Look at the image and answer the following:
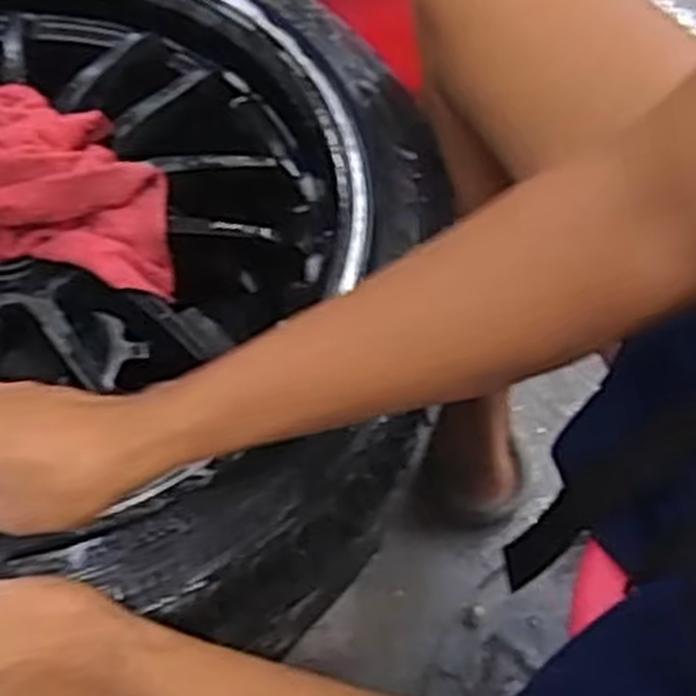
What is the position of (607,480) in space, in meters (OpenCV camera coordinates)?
(0.145, 0.074, 0.568)

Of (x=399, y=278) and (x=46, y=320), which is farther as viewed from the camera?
(x=46, y=320)

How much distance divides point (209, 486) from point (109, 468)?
9.2 centimetres

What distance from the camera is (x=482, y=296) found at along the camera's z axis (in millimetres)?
420

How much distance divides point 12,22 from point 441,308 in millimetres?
502

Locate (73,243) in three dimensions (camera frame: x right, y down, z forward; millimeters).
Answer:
(-169, -64, 603)

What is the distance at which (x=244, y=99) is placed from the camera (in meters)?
0.73

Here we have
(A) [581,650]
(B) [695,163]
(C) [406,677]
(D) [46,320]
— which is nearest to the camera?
(B) [695,163]

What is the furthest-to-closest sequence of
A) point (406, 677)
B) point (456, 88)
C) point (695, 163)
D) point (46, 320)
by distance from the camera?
point (406, 677)
point (456, 88)
point (46, 320)
point (695, 163)

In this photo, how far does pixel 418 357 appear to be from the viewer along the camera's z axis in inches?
16.81

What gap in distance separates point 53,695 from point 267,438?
0.15 metres

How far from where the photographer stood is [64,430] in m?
0.45

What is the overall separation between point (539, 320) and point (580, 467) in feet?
0.69

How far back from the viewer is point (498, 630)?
33.87 inches

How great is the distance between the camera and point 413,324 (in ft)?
1.40

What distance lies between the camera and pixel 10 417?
46.2cm

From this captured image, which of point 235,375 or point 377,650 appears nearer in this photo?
point 235,375

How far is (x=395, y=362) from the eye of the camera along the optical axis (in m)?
0.43

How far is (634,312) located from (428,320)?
0.08m

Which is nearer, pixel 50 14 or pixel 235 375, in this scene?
pixel 235 375

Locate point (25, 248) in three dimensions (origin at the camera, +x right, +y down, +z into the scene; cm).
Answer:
(-20.9, -6.4, 63.1)

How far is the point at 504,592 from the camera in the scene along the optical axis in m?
0.88

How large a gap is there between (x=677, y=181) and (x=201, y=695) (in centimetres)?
27.6
